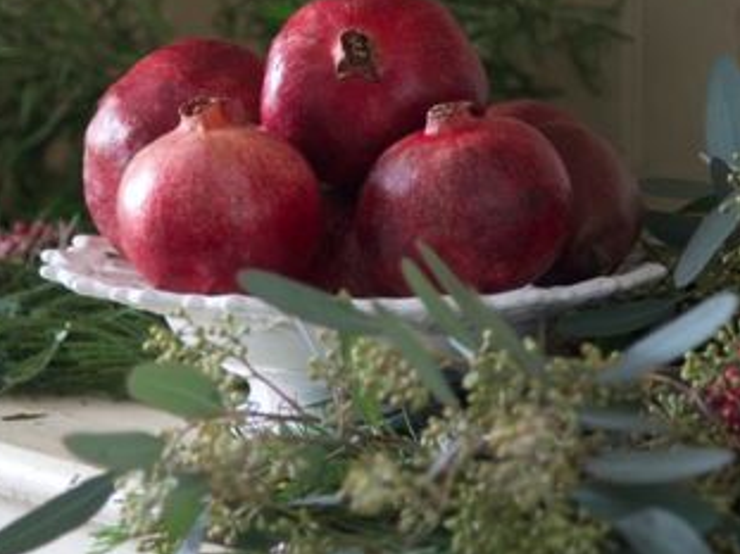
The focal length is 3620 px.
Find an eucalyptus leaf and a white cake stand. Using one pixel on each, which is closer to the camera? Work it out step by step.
Eucalyptus leaf: at (657, 464), depth ≈ 130.8 cm
White cake stand: at (284, 334), depth ≈ 148.3 cm
Comparison: 130.8 < 148.3
Answer: eucalyptus leaf
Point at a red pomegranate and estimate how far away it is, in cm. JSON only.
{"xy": [365, 74], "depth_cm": 151.7}
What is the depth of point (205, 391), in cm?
136.5
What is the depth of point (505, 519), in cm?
131.9
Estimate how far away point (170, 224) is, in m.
1.461
